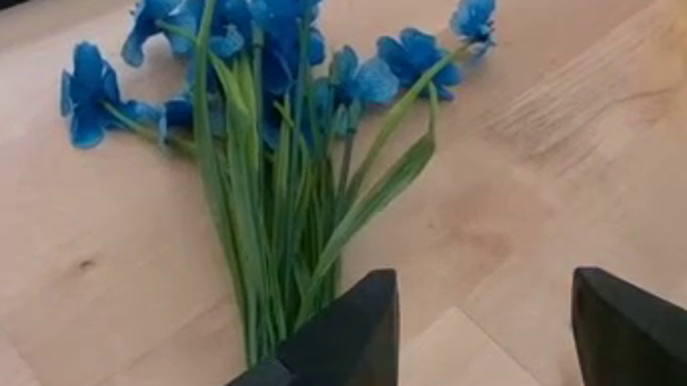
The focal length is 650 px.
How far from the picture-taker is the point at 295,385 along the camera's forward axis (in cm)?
6.7

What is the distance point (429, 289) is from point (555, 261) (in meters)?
0.046

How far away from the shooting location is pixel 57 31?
268mm

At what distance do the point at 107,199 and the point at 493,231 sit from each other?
0.130 meters

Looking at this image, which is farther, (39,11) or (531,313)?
(39,11)

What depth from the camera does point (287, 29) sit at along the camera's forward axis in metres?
0.228

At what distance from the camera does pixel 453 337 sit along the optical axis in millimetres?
197

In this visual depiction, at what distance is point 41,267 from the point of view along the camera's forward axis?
206 mm

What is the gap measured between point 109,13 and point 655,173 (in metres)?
0.229

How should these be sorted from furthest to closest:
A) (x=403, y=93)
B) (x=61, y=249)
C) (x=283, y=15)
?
(x=403, y=93) > (x=283, y=15) > (x=61, y=249)

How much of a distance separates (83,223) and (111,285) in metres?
0.026

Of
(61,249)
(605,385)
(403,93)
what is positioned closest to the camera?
(605,385)

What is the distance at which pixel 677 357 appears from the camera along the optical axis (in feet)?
0.222

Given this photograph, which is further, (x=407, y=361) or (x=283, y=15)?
(x=283, y=15)

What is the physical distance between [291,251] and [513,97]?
12.7cm

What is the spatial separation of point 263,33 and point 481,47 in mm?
103

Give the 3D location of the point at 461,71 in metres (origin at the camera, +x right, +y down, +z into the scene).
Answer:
(0.050, -0.052, 0.271)

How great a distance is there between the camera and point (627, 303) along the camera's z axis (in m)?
0.084

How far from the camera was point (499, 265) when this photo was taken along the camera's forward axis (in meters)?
0.214

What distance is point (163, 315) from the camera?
7.81 inches

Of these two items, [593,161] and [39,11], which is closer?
[593,161]

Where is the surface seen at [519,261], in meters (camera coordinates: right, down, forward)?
(0.060, 0.023, 0.215)

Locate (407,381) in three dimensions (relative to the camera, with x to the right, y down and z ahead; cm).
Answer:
(1.9, 5.5, 18.9)
